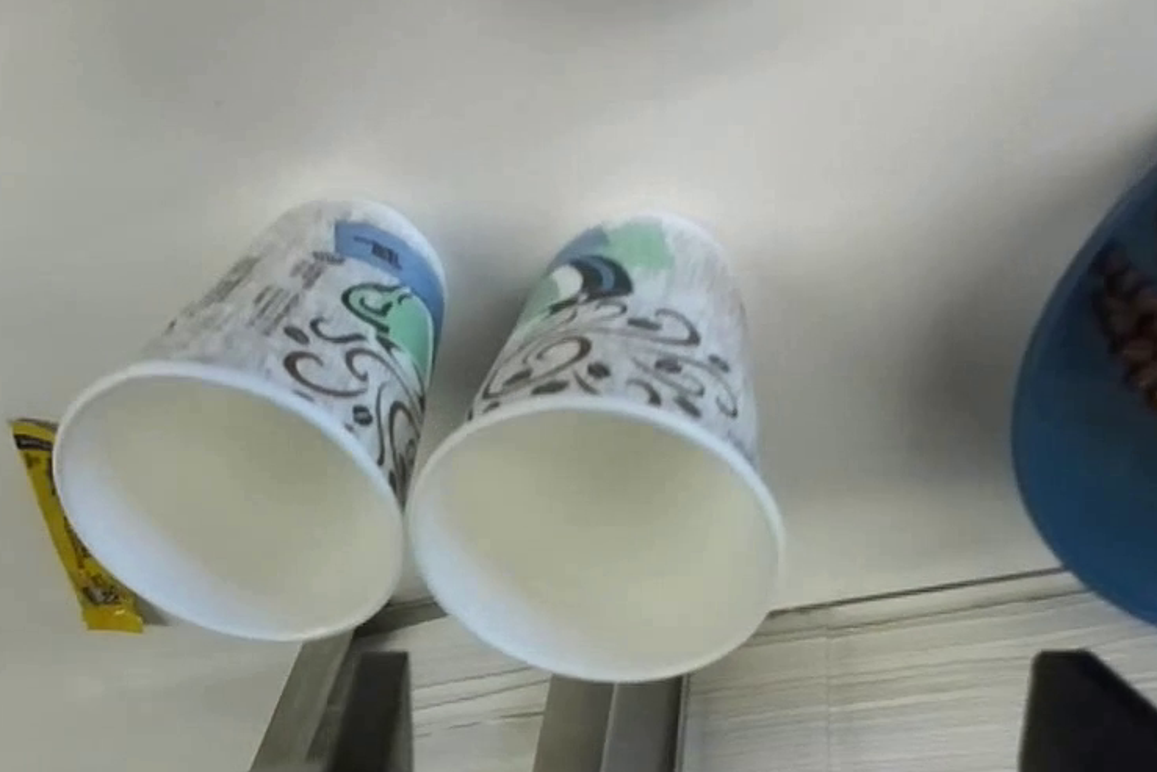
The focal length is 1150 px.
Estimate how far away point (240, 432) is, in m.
0.330
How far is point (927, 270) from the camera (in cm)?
33.0
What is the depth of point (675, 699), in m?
0.421
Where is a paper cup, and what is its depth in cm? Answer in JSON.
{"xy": [241, 442], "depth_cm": 33.0}
